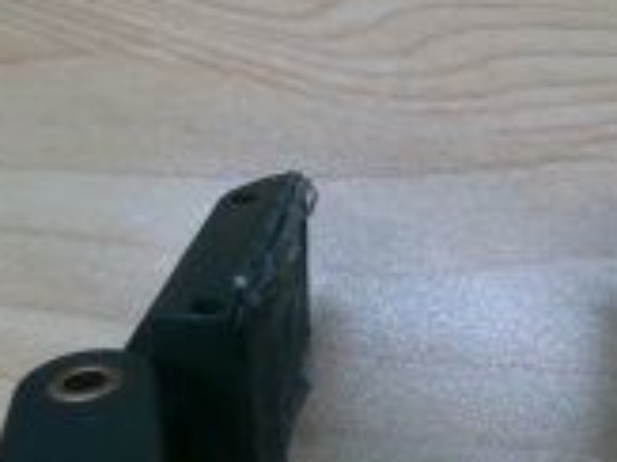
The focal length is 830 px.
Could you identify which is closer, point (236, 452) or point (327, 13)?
point (236, 452)

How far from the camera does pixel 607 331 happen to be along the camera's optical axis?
106 mm

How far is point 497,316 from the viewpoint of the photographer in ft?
0.355

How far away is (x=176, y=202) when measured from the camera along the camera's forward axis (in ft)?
0.402

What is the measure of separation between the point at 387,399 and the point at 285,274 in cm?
2.9

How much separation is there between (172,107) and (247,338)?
0.223 ft

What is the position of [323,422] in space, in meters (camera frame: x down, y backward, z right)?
(0.024, -0.104, 0.002)

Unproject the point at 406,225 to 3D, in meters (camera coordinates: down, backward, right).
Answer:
(-0.001, -0.117, 0.014)

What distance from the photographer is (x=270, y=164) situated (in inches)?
4.87

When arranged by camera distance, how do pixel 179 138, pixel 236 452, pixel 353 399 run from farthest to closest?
pixel 179 138 → pixel 353 399 → pixel 236 452

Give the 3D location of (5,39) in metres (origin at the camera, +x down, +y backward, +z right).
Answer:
(-0.031, -0.141, -0.049)

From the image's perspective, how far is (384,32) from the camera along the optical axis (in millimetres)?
134

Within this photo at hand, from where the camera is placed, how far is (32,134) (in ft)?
0.430

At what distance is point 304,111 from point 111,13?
0.039 metres

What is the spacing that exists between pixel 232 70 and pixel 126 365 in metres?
0.074

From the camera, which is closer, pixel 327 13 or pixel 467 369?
pixel 467 369

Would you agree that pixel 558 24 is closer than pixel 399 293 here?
No

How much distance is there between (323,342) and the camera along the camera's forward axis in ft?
0.359

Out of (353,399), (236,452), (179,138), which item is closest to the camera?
(236,452)

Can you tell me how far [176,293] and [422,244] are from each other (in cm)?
5.0

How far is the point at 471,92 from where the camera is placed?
127mm

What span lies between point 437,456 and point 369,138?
0.159 feet

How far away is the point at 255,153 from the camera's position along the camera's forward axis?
125mm
